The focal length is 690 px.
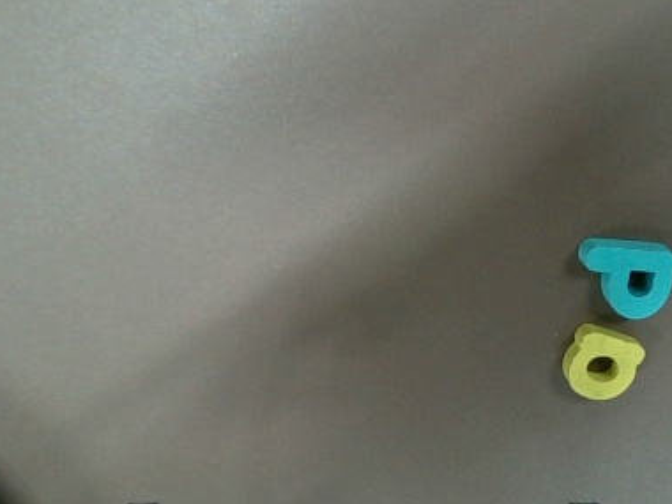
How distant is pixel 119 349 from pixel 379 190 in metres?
0.105

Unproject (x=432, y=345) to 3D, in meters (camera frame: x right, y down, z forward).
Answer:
(0.034, 0.033, 0.237)

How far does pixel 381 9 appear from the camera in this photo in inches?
7.96

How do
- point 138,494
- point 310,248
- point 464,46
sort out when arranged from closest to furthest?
point 464,46, point 310,248, point 138,494

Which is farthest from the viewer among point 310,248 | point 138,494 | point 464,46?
point 138,494

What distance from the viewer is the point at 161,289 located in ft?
0.769

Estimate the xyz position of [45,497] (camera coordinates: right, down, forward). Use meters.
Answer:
(-0.107, 0.091, 0.263)

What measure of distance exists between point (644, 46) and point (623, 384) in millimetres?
115

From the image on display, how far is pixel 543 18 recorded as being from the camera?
0.200 m

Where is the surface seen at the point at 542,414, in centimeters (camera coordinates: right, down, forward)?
(7.5, 6.0, 24.4)

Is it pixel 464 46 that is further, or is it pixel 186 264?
pixel 186 264

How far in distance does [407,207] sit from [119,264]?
0.315 ft

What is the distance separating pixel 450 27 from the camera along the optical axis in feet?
0.665

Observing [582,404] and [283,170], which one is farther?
[582,404]

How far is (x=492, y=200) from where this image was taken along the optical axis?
0.219 meters

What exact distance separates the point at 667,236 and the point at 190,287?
0.161 meters

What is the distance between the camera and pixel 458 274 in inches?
8.97

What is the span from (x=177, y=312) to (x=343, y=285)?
57mm

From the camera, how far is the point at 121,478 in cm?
26.0

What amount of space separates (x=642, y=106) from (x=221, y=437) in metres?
0.183

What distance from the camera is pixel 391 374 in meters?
0.241

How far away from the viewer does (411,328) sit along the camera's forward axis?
23.5 centimetres

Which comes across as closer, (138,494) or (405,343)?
(405,343)
